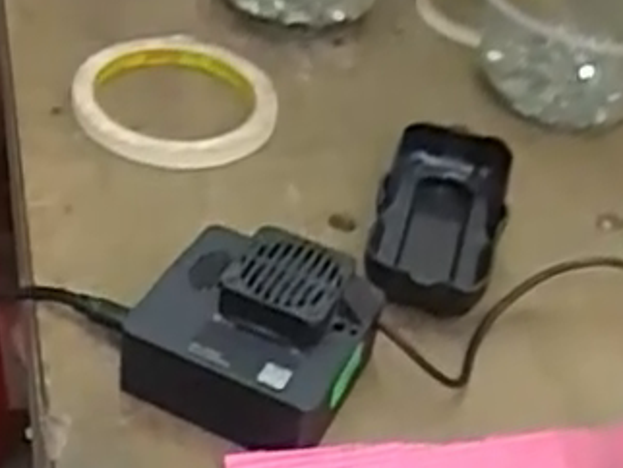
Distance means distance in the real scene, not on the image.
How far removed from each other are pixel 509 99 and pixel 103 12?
0.22m

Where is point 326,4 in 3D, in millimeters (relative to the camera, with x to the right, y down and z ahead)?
(7, -120, 635)

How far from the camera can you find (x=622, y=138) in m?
0.62

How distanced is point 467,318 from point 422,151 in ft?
0.33

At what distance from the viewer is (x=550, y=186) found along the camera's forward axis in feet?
1.86

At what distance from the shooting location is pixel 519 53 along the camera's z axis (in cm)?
63.7

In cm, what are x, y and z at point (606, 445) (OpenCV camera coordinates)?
(10.6, 7.7, 44.3)

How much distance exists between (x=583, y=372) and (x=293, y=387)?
14.0 cm

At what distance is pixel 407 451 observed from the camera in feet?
1.41

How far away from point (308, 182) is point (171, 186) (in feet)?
0.21

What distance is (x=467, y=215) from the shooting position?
546mm

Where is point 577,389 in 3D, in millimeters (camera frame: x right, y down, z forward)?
(106, 62, 489)

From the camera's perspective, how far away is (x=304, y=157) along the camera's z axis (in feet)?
1.85

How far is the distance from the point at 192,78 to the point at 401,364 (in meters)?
0.21

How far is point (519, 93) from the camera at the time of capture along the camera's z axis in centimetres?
61.9

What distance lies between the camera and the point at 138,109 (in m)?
0.57

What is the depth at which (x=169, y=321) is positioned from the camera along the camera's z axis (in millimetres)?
433

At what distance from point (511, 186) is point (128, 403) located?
0.20 meters
